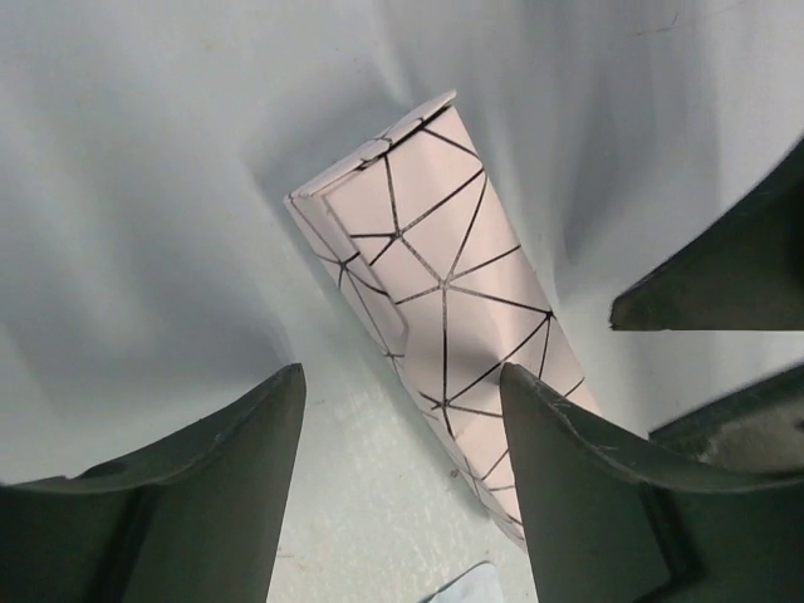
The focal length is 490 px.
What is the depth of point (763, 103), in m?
0.25
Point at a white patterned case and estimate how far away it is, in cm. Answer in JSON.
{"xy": [403, 220], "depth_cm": 13.2}
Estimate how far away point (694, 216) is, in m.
0.24
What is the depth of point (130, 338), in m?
0.13
